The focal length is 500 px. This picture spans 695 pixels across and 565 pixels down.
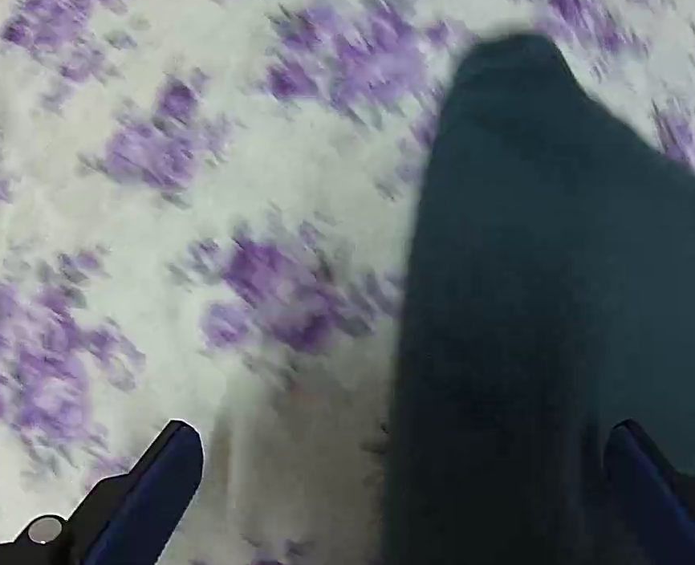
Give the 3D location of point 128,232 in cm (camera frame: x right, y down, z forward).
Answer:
(-7.4, -1.7, 15.3)

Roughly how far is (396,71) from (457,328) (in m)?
0.098

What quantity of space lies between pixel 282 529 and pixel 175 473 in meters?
0.044

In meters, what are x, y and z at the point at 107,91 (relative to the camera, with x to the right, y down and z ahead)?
(-0.099, -0.076, 0.171)

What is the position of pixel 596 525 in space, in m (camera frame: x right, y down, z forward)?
(0.069, 0.070, 0.114)

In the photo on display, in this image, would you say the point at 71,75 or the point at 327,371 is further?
the point at 71,75

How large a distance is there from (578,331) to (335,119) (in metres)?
0.105

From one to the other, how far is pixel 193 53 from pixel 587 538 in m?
0.218

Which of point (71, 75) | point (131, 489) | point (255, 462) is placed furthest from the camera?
point (71, 75)

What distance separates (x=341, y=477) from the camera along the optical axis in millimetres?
129

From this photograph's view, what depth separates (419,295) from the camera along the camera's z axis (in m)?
0.141

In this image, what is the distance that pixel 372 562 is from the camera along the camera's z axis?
4.78 inches

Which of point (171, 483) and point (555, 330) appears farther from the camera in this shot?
point (555, 330)

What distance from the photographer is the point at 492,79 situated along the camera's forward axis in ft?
0.533

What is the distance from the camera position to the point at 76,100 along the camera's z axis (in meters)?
0.171

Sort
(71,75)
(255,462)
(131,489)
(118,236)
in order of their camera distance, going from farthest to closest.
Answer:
(71,75) → (118,236) → (255,462) → (131,489)

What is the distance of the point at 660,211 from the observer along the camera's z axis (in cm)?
14.3

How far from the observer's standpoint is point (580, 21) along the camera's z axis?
177mm

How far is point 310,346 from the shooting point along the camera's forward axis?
0.141m

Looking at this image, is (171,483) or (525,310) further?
(525,310)

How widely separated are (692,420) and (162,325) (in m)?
0.169

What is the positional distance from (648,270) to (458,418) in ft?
0.258

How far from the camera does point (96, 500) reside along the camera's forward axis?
0.077m
